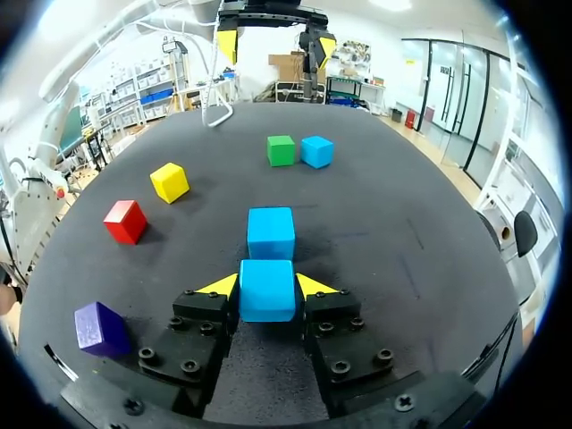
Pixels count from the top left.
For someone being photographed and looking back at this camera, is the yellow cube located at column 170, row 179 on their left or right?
right
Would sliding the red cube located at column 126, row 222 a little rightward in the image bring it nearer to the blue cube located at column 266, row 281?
yes
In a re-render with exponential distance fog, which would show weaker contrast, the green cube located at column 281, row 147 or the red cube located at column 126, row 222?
the green cube
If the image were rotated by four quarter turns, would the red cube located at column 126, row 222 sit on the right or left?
left
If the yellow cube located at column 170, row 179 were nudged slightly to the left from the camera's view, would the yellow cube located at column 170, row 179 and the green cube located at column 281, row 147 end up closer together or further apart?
further apart
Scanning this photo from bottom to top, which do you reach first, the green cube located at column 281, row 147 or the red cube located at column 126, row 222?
the red cube
